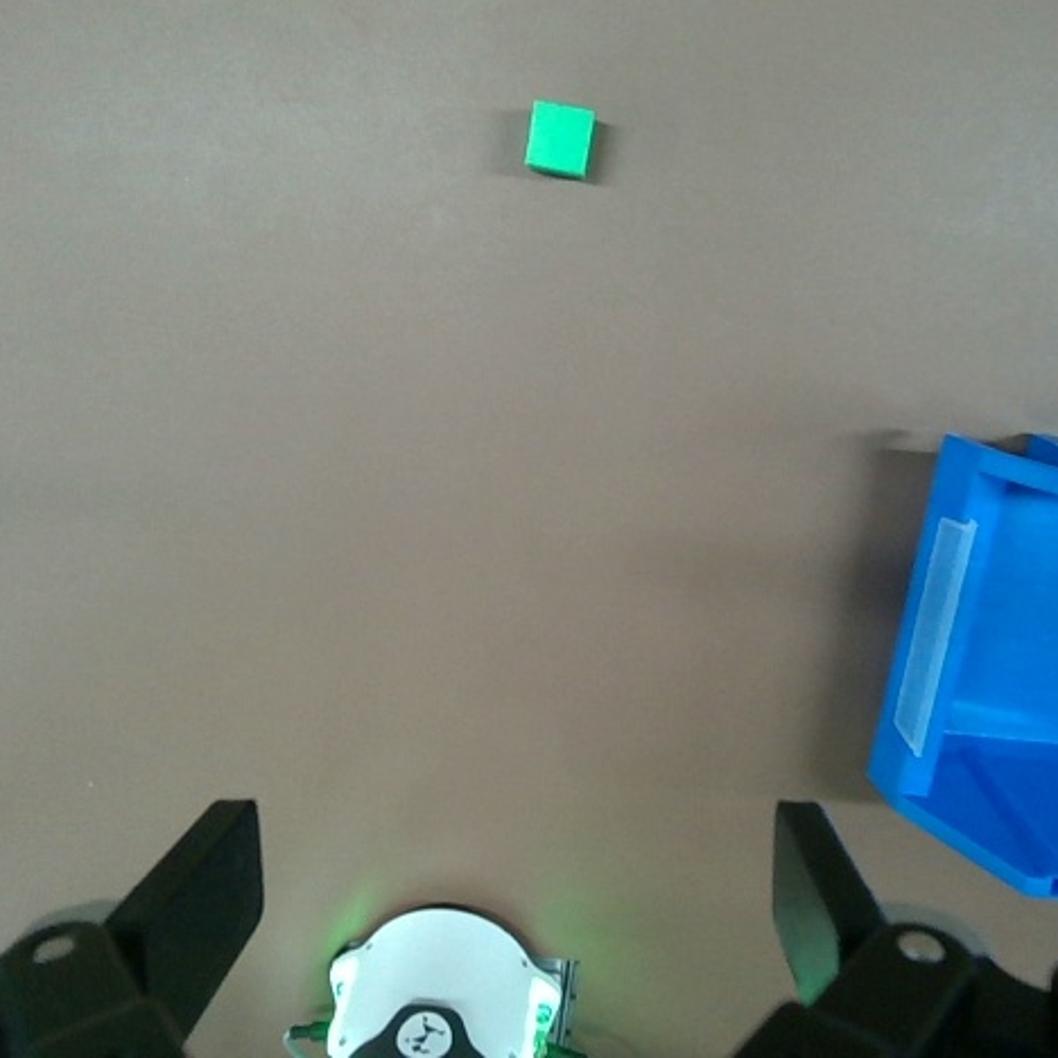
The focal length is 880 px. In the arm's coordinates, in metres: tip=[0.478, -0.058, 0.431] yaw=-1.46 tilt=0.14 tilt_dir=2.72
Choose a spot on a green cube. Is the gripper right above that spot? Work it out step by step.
Green cube: pixel (559, 136)
Where the gripper would land: (600, 480)
Gap right in the image: about -0.018 m
Gap up in the image: about 0.207 m
Image right, in the arm's axes = (cos(yaw), sin(yaw)) = (cos(-1.46), sin(-1.46)) = (0.111, -0.994)
Image up, in the arm's axes = (-sin(yaw), cos(yaw)) = (0.994, 0.111)
Move = gap right * image right + gap up * image up = -0.018 * (0.111, -0.994) + 0.207 * (0.994, 0.111) = (0.204, 0.041) m
New position = tip + move = (0.478, -0.058) + (0.204, 0.041) = (0.682, -0.017) m
Length of the move = sqrt(0.204^2 + 0.041^2) = 0.208 m
Lined up (within 0.02 m)? 0.208 >= 0.02, so no
